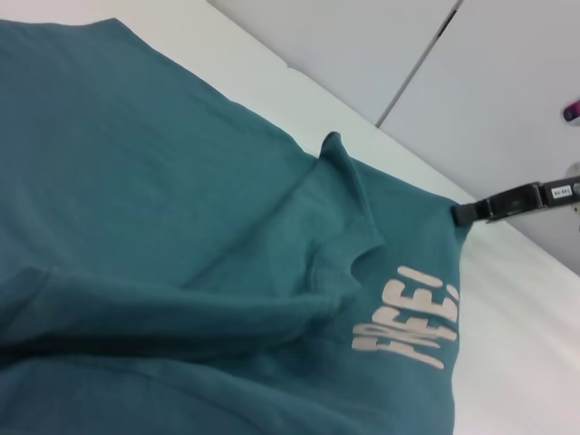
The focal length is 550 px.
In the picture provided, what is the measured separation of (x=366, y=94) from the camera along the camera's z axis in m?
0.915

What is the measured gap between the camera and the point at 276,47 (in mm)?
977

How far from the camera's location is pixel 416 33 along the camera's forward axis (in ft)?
2.826

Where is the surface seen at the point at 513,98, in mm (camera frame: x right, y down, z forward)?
(335, -180, 814)

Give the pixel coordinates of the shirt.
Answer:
(154,199)

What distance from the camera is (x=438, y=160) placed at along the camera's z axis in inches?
34.73

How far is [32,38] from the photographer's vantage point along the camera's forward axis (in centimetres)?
49.9

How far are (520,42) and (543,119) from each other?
114 mm

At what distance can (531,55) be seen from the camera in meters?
0.791

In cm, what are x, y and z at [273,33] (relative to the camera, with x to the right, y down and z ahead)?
(-1.9, -33.1, 97.8)

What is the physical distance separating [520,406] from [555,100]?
1.559 feet

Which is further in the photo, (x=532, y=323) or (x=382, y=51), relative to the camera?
(x=382, y=51)

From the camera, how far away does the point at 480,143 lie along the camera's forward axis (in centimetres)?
84.8

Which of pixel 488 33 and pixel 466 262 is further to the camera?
pixel 488 33

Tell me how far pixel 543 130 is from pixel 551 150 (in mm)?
31

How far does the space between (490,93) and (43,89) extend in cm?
63.2

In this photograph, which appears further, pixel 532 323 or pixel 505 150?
pixel 505 150

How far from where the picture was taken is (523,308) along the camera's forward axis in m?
0.646

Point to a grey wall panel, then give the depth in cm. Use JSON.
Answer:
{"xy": [507, 82], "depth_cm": 81.3}
